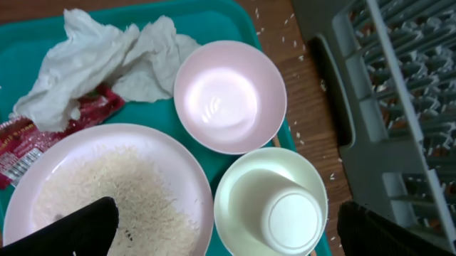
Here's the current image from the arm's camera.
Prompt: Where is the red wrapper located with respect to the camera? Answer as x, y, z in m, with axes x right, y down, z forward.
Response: (-0.160, 0.003, 0.198)

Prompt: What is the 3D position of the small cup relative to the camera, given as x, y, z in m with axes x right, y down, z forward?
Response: (0.052, 0.076, 0.190)

